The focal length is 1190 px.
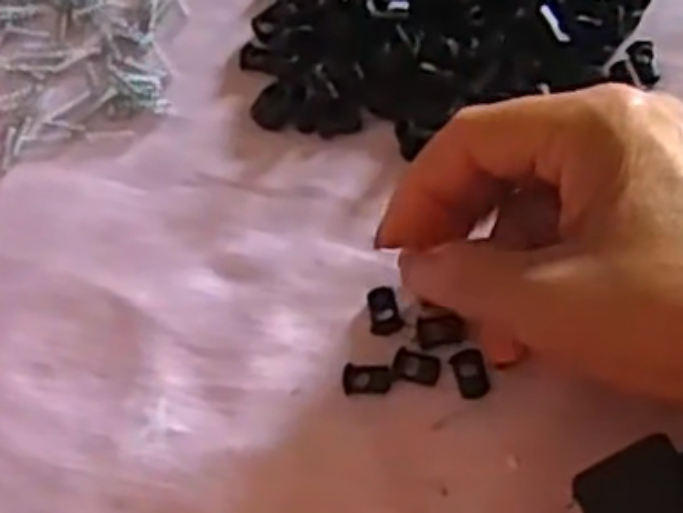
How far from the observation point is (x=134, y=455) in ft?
1.198

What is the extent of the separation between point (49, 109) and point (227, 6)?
6.8cm

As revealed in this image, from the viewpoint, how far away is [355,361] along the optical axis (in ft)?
1.191

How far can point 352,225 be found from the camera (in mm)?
380

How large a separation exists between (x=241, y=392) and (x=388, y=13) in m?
0.129

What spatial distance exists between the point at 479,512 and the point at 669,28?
0.169 metres

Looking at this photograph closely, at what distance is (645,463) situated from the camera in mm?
302

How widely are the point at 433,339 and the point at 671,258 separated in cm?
9.7

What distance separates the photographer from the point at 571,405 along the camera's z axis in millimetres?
343

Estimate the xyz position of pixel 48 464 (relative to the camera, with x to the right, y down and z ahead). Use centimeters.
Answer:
(-8.5, 6.1, 37.0)

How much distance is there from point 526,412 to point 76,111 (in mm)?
183

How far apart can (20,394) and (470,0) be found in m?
0.186

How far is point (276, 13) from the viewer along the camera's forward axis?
412 mm

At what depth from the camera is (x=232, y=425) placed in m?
0.364

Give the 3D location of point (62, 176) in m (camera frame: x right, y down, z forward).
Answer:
(-0.089, -0.026, 0.408)

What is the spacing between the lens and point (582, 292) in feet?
0.963

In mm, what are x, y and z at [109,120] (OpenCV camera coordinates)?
(-76, -45, 412)

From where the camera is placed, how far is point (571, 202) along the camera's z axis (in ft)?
1.003
